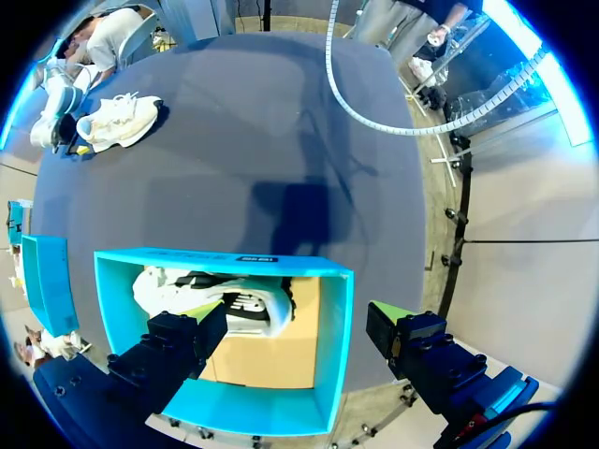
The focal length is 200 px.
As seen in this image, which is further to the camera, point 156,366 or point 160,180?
point 160,180

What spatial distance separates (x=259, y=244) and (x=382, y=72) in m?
0.56

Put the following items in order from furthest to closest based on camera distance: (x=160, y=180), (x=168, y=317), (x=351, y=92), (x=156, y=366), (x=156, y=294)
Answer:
1. (x=351, y=92)
2. (x=160, y=180)
3. (x=156, y=294)
4. (x=168, y=317)
5. (x=156, y=366)

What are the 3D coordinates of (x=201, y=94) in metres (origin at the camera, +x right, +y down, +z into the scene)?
(-0.224, -0.313, 0.341)

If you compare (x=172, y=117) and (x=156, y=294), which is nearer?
(x=156, y=294)

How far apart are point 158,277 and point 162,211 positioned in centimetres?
13.7

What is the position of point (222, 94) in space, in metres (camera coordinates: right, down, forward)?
(-0.170, -0.303, 0.345)

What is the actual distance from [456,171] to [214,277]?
1932mm

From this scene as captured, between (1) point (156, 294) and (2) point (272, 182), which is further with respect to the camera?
(2) point (272, 182)

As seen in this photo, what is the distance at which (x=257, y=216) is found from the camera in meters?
0.34

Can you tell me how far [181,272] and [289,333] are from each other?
0.22m

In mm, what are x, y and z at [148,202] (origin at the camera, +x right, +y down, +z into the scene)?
(-309, -54, 321)

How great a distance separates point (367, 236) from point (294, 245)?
138 mm

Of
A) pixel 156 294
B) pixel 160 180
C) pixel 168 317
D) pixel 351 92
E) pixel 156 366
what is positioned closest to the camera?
pixel 156 366

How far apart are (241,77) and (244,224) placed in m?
0.35

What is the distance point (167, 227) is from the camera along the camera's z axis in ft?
1.06

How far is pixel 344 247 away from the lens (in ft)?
1.16

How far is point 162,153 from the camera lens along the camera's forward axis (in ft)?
1.08

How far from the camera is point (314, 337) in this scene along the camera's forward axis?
0.34m

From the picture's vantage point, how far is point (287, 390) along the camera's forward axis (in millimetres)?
319

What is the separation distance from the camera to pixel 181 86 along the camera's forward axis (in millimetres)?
337

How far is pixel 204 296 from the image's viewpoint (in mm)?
242

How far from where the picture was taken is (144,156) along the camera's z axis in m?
0.32
